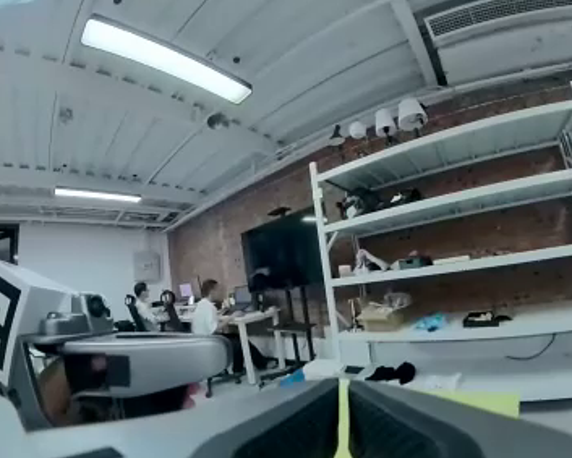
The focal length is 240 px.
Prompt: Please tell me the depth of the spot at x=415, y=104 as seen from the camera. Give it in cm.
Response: about 149 cm

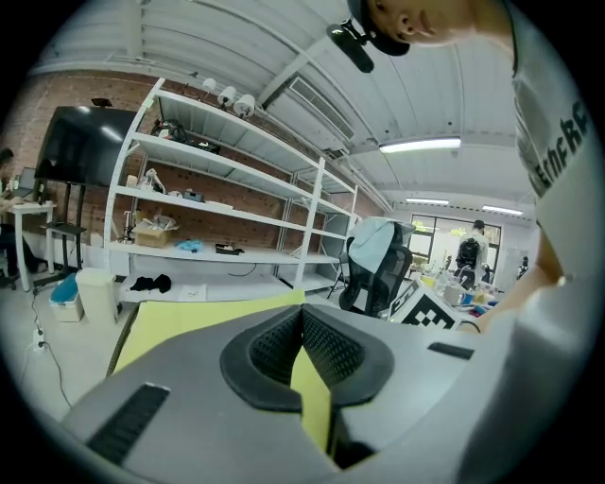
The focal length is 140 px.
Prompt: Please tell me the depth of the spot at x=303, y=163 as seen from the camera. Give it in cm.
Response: about 176 cm

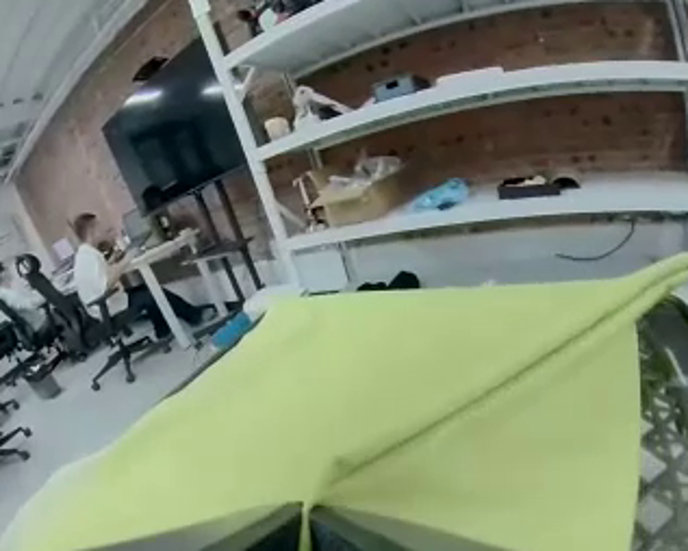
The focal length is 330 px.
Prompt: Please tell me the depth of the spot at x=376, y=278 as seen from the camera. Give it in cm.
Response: about 209 cm

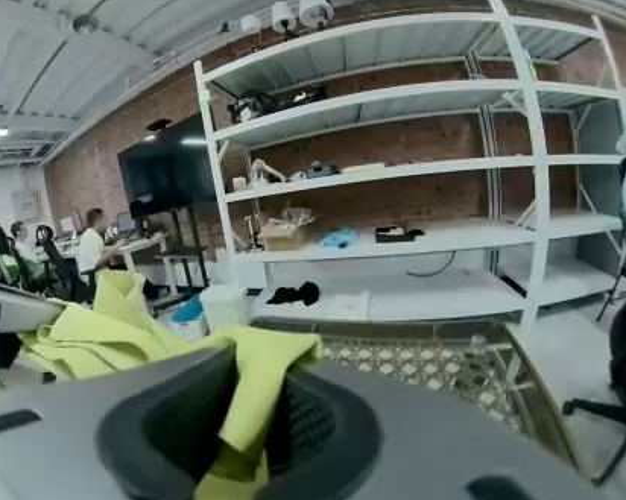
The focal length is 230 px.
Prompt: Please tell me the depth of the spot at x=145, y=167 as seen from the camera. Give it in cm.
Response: about 161 cm

